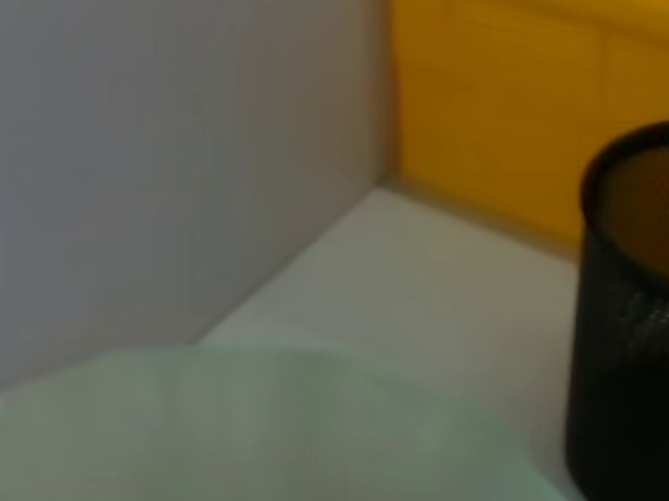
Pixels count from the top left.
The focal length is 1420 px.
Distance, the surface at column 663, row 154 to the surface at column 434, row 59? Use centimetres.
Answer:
12.2 cm
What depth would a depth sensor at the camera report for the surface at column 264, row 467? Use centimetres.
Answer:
42.0 cm
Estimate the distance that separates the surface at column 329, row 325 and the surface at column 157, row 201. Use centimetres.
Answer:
8.9 cm
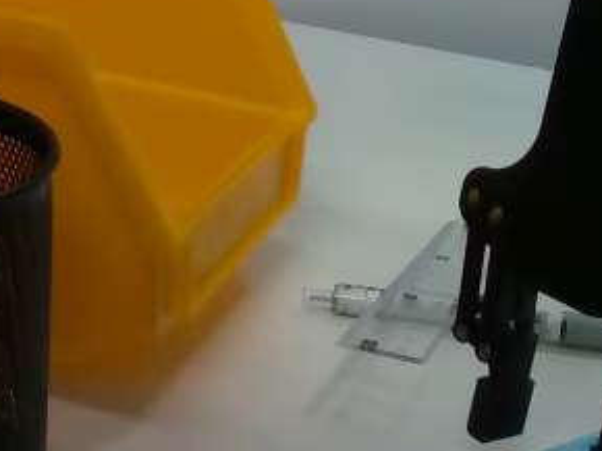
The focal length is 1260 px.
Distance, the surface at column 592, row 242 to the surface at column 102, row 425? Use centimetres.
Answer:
16.7 cm
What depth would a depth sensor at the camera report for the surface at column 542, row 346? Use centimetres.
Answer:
45.8 cm
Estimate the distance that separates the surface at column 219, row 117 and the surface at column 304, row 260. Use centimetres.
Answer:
6.8 cm
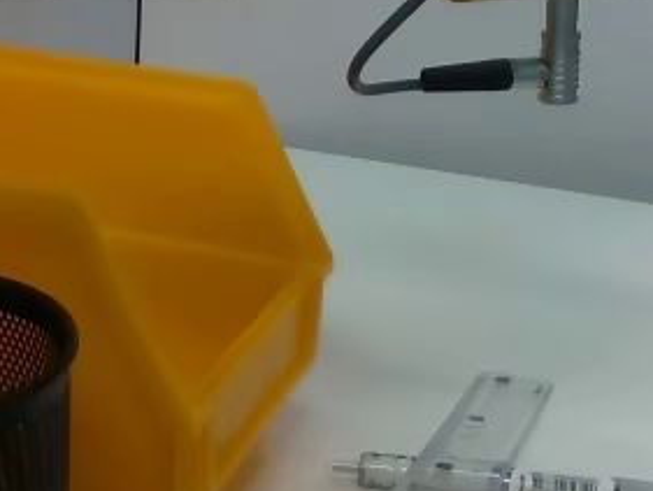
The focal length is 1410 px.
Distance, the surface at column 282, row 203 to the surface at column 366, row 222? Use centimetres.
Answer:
23.9 cm
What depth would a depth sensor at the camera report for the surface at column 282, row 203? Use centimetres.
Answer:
49.4 cm
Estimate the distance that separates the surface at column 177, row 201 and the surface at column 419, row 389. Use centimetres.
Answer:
12.5 cm
